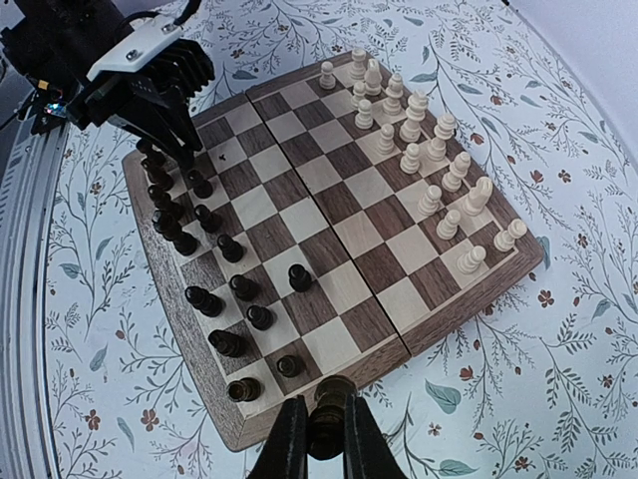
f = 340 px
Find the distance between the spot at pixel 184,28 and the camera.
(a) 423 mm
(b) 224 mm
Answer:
(a)
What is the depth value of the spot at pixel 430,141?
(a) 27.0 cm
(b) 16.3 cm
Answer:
(a)
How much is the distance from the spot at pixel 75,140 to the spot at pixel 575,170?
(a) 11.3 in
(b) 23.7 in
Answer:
(b)
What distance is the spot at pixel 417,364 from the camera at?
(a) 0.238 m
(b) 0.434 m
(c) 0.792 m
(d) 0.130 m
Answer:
(a)
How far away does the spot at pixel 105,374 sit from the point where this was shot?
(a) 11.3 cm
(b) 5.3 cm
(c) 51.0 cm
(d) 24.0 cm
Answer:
(d)
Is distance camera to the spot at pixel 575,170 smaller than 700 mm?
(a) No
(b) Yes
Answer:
(b)
